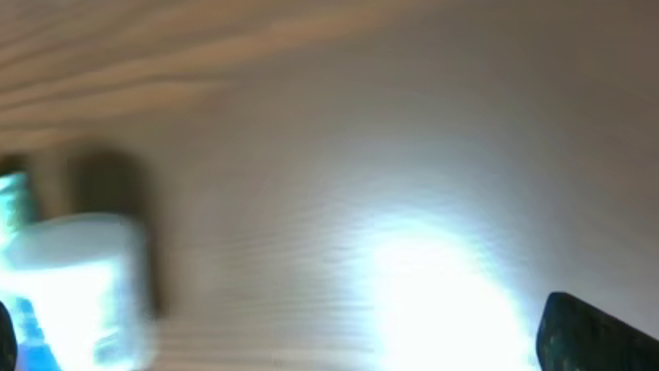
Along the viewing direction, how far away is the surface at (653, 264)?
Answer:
Maybe 24.2 centimeters.
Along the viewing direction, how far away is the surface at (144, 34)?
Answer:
Maybe 28.3 centimeters.
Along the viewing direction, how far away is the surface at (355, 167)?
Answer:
Maybe 26.9 centimeters.
